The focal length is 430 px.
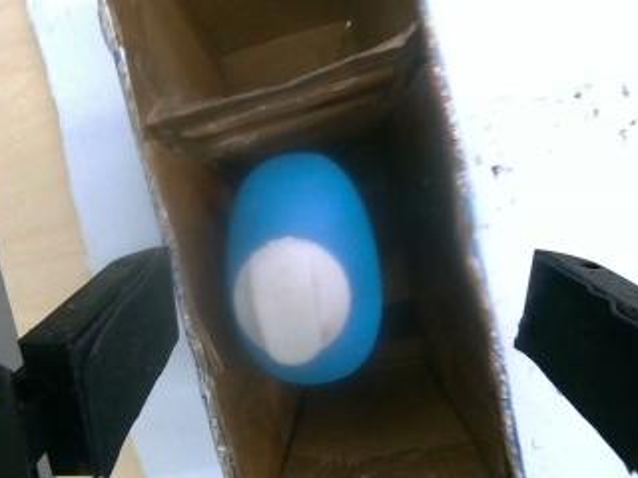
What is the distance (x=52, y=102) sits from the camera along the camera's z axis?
33.5 centimetres

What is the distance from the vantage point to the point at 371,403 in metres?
0.246

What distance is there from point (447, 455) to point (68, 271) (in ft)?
0.994

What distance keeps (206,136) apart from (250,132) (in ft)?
0.077

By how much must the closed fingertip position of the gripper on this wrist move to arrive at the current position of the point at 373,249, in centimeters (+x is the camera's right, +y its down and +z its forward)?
(1.2, -0.4, 3.2)

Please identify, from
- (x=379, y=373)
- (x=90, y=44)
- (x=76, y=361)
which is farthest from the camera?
(x=90, y=44)

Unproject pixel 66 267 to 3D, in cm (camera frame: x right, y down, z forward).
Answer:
(-20.1, 2.3, 33.6)

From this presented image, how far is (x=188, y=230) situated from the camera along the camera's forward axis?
6.37 inches

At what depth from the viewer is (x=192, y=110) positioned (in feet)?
0.497

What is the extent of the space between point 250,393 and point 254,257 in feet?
0.282

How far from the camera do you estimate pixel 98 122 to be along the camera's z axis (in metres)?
0.324

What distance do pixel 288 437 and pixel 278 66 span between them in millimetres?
240

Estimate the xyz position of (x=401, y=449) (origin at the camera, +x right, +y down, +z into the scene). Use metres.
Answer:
(0.037, 0.094, 0.193)

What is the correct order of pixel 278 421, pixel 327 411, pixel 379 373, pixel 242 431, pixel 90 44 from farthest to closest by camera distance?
pixel 90 44
pixel 379 373
pixel 327 411
pixel 278 421
pixel 242 431

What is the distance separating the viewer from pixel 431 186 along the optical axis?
0.565 feet

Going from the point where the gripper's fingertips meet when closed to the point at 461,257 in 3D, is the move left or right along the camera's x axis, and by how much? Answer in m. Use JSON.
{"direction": "right", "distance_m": 0.042}

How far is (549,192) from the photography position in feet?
1.005

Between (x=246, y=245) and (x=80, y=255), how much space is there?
0.263m

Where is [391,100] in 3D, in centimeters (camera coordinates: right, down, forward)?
(3.3, -6.3, 19.8)

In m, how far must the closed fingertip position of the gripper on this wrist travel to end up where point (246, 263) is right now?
0.028

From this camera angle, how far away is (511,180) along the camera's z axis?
307 millimetres

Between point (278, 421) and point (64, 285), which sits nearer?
point (278, 421)

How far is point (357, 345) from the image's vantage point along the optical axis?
5.32 inches

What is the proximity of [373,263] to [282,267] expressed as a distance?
3.8 cm

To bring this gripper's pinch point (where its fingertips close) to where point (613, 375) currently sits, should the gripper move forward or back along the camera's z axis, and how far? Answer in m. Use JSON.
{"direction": "back", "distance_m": 0.041}

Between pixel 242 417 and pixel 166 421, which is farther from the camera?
pixel 166 421

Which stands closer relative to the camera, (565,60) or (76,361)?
(76,361)
